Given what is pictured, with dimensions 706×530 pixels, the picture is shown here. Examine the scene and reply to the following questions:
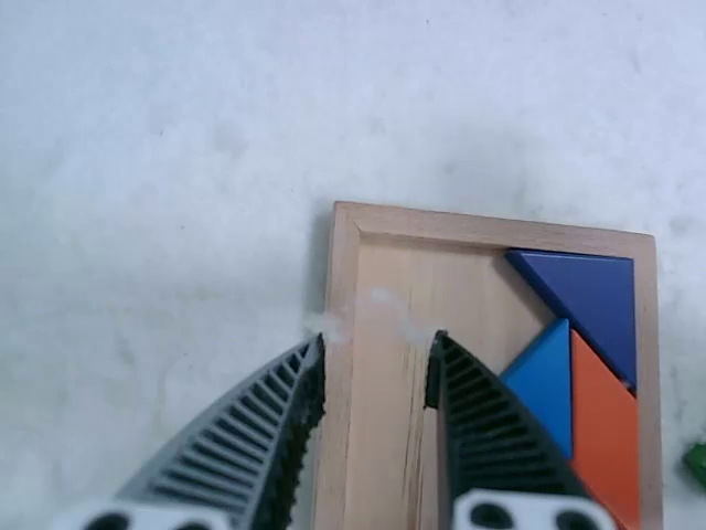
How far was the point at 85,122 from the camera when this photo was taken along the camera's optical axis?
149 mm

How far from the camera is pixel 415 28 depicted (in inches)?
6.62

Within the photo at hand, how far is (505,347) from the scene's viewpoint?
0.161 metres

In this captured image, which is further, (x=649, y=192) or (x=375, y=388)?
(x=649, y=192)

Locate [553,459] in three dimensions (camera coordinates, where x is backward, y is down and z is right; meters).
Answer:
(-0.092, 0.036, 0.038)

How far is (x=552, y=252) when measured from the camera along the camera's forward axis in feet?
0.537

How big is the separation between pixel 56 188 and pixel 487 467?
13.5 centimetres

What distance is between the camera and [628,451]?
0.526 feet

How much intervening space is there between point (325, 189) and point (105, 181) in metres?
0.065

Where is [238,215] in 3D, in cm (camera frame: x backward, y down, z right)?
(-15.3, -1.3, -3.1)

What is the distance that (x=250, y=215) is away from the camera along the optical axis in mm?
153

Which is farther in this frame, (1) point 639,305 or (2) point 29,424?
(1) point 639,305

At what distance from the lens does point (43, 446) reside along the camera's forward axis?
140 mm

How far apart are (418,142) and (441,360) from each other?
2.97 inches

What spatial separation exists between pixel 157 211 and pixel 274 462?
8.8cm

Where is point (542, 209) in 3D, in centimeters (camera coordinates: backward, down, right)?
(-17.0, -1.7, 6.8)

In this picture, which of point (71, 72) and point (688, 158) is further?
point (688, 158)

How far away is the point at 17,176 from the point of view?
14.5 cm

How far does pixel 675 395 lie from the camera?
0.564 feet

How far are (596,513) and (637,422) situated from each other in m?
0.103
